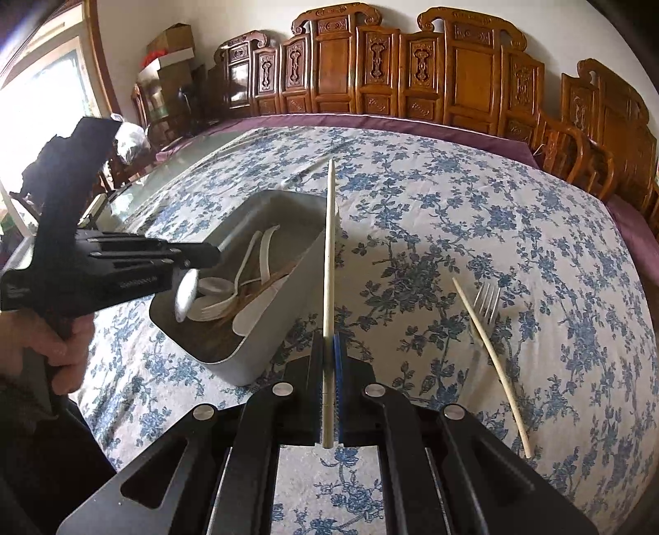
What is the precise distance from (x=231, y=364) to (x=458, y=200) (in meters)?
0.366

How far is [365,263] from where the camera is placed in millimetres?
276

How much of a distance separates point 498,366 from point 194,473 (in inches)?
8.91

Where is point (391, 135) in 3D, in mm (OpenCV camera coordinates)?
(154, -346, 534)

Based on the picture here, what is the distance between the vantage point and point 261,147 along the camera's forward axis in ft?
1.884

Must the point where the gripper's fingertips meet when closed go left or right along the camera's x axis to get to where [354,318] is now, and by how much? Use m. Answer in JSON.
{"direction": "right", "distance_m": 0.024}

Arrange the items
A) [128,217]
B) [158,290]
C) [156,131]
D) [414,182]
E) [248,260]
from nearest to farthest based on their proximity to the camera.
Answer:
[158,290] < [248,260] < [414,182] < [128,217] < [156,131]

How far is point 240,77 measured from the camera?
1.246 meters

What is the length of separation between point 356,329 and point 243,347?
0.341 ft

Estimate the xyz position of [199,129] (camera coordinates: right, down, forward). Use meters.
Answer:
(-0.896, -1.034, 1.385)

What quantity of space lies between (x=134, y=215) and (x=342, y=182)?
1.570 ft

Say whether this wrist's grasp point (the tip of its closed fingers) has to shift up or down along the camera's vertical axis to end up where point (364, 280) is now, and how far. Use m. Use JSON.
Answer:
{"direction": "up", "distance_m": 0.034}

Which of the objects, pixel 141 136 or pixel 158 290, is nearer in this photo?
pixel 158 290

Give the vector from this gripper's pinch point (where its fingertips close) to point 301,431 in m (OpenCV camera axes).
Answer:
(-0.009, 0.009, -0.064)

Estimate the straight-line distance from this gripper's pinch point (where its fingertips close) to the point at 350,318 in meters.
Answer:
0.107

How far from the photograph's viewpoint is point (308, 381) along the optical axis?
86 millimetres

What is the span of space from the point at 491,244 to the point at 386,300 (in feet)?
0.547

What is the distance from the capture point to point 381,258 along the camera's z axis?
0.914ft

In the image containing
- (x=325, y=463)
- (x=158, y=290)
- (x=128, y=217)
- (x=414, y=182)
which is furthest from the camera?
(x=128, y=217)

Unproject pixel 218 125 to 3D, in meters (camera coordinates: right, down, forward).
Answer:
(-0.729, -1.018, 1.360)

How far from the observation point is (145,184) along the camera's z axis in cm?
58.8

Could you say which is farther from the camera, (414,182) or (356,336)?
(414,182)

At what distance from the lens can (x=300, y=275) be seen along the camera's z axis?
218 millimetres

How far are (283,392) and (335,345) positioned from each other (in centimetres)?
3.8

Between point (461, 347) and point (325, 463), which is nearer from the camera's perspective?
point (325, 463)

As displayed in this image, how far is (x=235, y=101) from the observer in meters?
1.378

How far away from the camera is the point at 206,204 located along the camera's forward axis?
415mm
